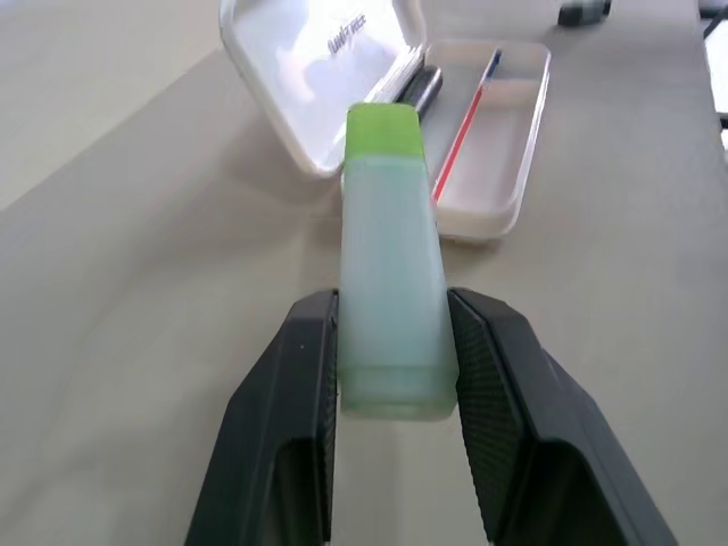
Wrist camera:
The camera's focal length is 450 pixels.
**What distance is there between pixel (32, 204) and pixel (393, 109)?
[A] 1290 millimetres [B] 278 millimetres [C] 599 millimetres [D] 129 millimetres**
B

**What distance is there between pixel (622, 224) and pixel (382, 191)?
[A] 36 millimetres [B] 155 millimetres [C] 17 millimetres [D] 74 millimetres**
B

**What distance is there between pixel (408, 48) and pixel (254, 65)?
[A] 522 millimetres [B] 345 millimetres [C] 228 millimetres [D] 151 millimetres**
D

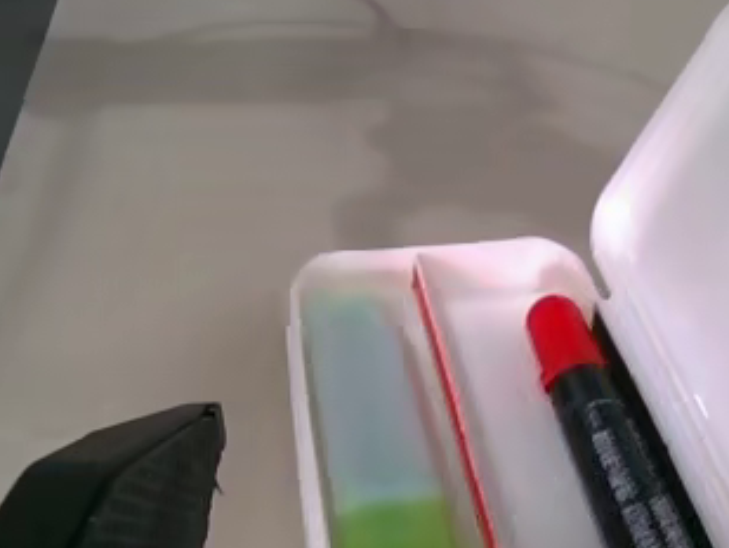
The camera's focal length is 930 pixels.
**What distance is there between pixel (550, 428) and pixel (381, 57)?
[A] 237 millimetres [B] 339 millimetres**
A

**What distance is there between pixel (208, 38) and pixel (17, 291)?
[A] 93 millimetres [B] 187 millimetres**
B

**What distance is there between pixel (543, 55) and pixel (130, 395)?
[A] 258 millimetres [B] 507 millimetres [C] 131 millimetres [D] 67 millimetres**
A

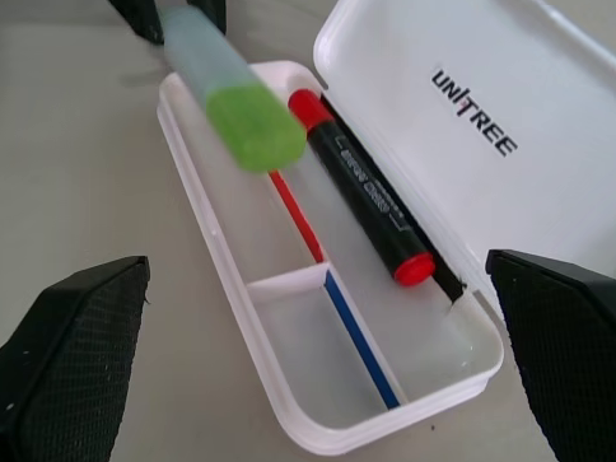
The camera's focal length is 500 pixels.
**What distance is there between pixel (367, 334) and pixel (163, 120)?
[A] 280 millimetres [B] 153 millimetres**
B

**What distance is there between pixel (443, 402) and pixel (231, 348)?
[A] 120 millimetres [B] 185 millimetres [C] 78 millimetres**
C

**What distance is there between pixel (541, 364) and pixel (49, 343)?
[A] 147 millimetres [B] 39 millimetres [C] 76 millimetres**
C

